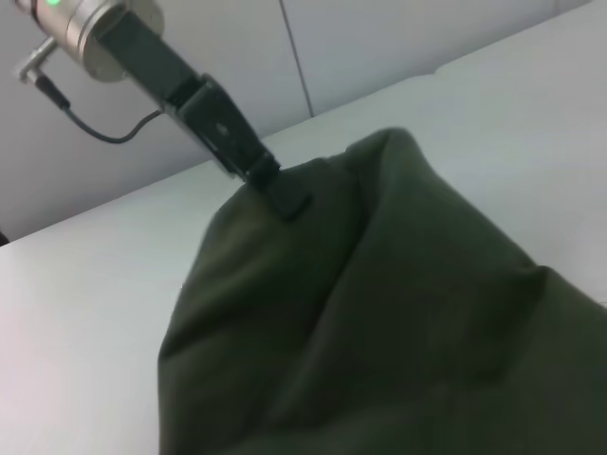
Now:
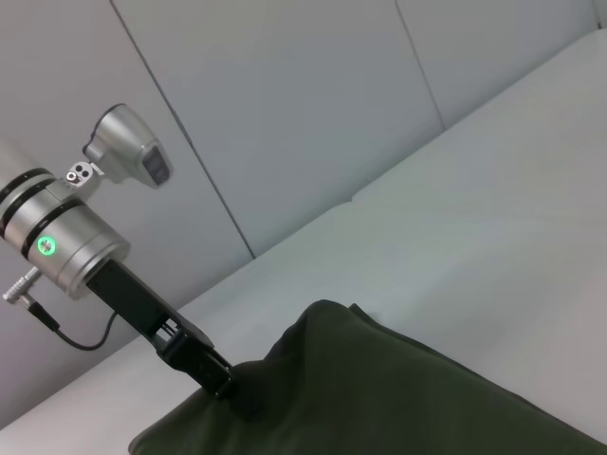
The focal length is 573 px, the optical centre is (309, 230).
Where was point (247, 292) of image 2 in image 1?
[300, 151]
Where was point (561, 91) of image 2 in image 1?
out of view
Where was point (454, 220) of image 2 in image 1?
[560, 115]
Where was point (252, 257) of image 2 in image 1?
[310, 115]
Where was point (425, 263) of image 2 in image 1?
[518, 157]
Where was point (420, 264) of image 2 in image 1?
[511, 157]
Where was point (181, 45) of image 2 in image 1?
out of view
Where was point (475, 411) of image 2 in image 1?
[572, 332]
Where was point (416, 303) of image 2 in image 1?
[503, 198]
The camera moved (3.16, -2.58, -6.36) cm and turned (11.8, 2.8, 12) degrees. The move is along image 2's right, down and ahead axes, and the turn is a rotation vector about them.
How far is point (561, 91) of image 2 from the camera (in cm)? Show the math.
In image 1: out of view, so can't triangulate
Depth ≈ 83.5 cm
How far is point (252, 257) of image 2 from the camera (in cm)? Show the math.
In image 1: (310, 115)
Lens distortion: small
Without the rotation = (310, 115) rotated by (-11.8, -2.8, -12) degrees = (271, 239)
Disparity in x = 271 − 252 = 19 px
Pixels from centre = 271 − 309 = -38 px
Depth = (focal length × move right − pixels from centre × move ahead) / disparity = (573 × 3.16 − (-38) × (-6.36)) / 19 = (1810.68 − 241.68) / 19 = 1569 / 19 = 82.6 cm
